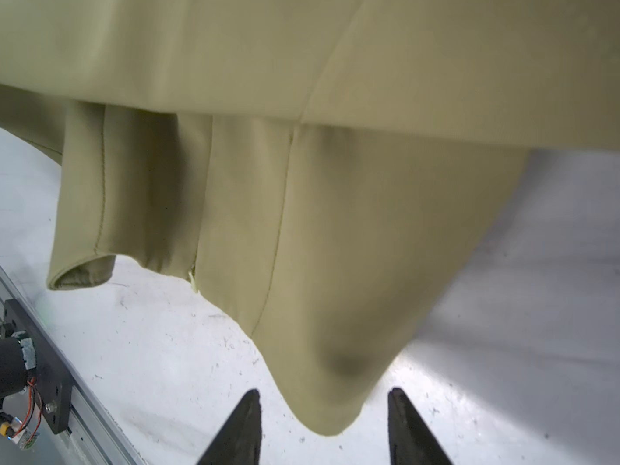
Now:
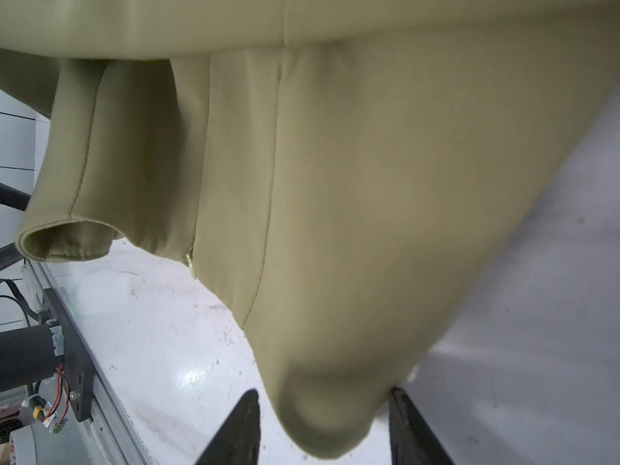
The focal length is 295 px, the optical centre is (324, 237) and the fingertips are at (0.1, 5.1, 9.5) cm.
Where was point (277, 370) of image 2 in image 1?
[286, 367]
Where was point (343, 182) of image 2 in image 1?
[344, 228]
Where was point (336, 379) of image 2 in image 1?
[333, 373]
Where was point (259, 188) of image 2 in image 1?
[268, 223]
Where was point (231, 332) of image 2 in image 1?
[232, 338]
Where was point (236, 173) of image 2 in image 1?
[245, 207]
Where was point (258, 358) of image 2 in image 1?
[267, 359]
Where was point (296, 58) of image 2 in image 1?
[305, 128]
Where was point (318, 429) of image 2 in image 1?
[318, 414]
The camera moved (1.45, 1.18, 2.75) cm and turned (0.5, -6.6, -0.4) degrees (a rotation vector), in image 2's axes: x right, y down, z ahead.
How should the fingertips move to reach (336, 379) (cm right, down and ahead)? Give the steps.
Match in image 1: (333, 373)
Lens distortion: small
With the camera's turn undone = (333, 373) rotated by (-0.5, 6.6, 0.4) degrees = (366, 378)
Parallax in x = 366 - 336 = 30 px
Pixels from centre = 366 - 324 = 42 px
Depth = (focal length * move right - pixels from centre * move ahead) / parallax = (295 * 1.45 - 42 * 2.75) / 30 = (427.75 - 115.5) / 30 = 312.25 / 30 = 10.4 cm
Right of the camera ≈ 0.4 cm
Down from the camera ≈ 4.7 cm
Offset = (right, down, depth) - fingertips = (0.4, 4.7, 10.4) - (0.1, 5.1, 9.5) = (0.3, -0.4, 0.9) cm
If I closed now, would that point be between the fingertips? maybe
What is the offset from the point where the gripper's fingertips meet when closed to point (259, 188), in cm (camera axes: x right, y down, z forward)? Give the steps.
Match in image 1: (268, 223)
Lens distortion: small
With the camera's turn undone = (268, 223) rotated by (-0.5, 6.6, 0.4) degrees = (303, 226)
Parallax in x = 303 - 259 = 44 px
Pixels from centre = 303 - 324 = -21 px
Depth = (focal length * move right - pixels from centre * move ahead) / parallax = (295 * 1.45 - (-21) * 2.75) / 44 = (427.75 - (-57.75)) / 44 = 485.5 / 44 = 11.0 cm
Right of the camera = (x - centre x) * depth / focal length = (259 - 324) * 11.0 / 295 = -2.4 cm
Down from the camera = (y - centre y) * depth / focal length = (188 - 237) * 11.0 / 295 = -1.8 cm
Offset = (right, down, depth) - fingertips = (-2.4, -1.8, 11.0) - (0.1, 5.1, 9.5) = (-2.5, -6.9, 1.5) cm
If I closed now, would that point be between the fingertips? no
